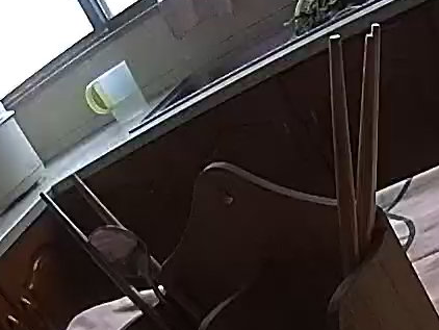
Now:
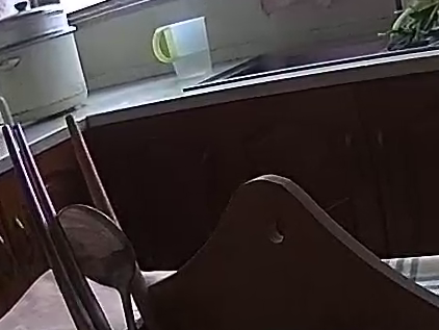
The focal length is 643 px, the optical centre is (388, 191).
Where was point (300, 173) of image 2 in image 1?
[255, 170]
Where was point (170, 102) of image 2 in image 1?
[120, 147]
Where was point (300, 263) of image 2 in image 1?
[247, 209]
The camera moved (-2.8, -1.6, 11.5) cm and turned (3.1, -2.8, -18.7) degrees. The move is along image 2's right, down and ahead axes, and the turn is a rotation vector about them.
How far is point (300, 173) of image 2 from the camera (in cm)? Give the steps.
In image 1: (255, 170)
Lens distortion: small
Corrected for the turn = (255, 170) rotated by (-3.1, 2.8, 18.7) degrees = (295, 168)
Disparity in x = 295 - 300 = -5 px, too small to triangulate
Estimated depth ≈ 138.8 cm
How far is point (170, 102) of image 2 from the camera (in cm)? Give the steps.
In image 1: (120, 147)
Lens distortion: too large to triangulate
Estimated depth ≈ 138.9 cm
